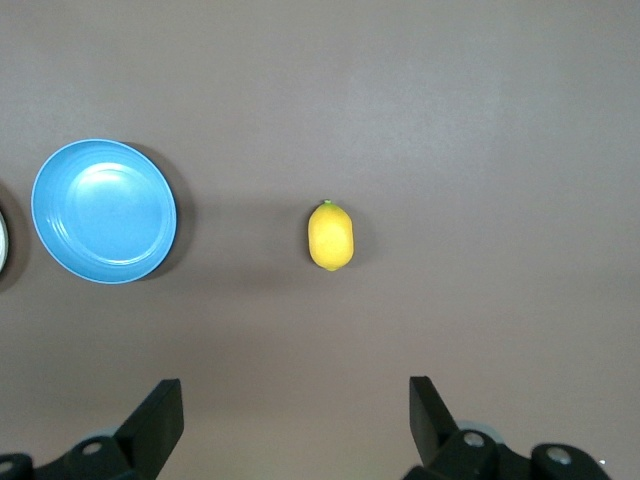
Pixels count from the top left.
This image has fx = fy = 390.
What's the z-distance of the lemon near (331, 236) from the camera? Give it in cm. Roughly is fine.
48 cm.
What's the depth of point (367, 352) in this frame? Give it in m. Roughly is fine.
0.58 m.
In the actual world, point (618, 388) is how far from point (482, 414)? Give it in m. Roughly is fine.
0.21 m.
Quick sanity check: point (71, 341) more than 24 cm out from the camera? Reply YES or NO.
YES.
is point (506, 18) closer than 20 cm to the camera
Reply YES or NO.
NO.
